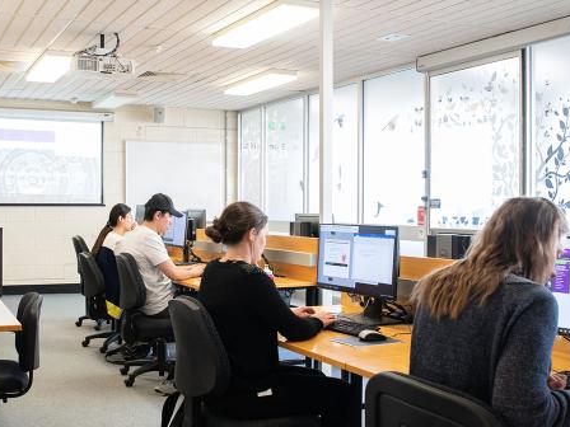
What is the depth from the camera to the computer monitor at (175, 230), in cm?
650.4
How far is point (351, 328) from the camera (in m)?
2.991
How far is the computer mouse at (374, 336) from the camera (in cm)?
278.3
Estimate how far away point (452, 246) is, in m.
3.471
